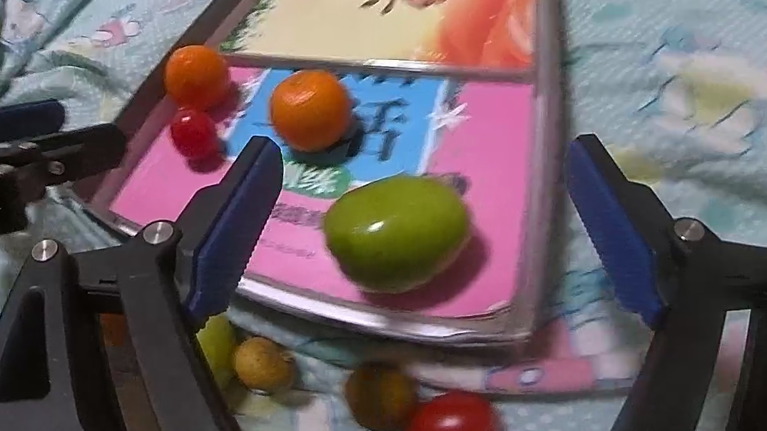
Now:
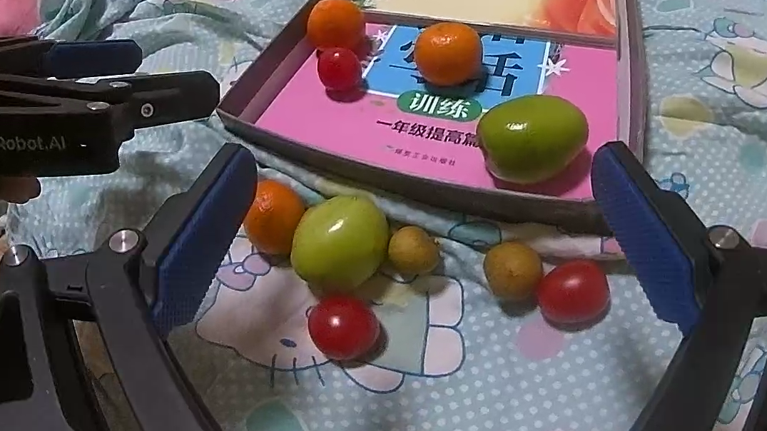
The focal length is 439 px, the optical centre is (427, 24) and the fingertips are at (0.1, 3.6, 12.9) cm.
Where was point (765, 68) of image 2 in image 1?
[732, 96]
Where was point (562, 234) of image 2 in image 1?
[436, 361]
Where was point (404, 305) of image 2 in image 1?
[268, 417]
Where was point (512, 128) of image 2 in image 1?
[364, 230]
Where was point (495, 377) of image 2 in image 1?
out of view
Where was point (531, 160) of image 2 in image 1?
[394, 268]
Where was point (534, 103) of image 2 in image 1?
[399, 188]
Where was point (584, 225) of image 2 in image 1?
[464, 351]
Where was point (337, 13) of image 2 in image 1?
[191, 64]
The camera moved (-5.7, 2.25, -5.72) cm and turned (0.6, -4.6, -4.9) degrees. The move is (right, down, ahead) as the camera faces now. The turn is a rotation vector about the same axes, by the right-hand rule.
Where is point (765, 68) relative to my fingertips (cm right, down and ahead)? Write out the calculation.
Match in image 1: (732, 96)
Lens distortion: too large to triangulate
Depth by eye ≈ 22.3 cm
Right of the camera ≈ 22.1 cm
Down from the camera ≈ 2.9 cm
Offset = (right, down, depth) − fingertips = (22.1, 2.9, 22.3) − (0.1, 3.6, 12.9) = (22.0, -0.7, 9.4) cm
If I closed now, would that point be between the fingertips? no
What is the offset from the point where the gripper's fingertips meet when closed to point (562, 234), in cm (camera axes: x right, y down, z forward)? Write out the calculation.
Match in image 1: (436, 361)
Lens distortion: too large to triangulate
Depth by eye ≈ 17.2 cm
Right of the camera ≈ 6.0 cm
Down from the camera ≈ 9.3 cm
Offset = (right, down, depth) − fingertips = (6.0, 9.3, 17.2) − (0.1, 3.6, 12.9) = (5.9, 5.7, 4.3) cm
If I closed now, would that point be between the fingertips? no
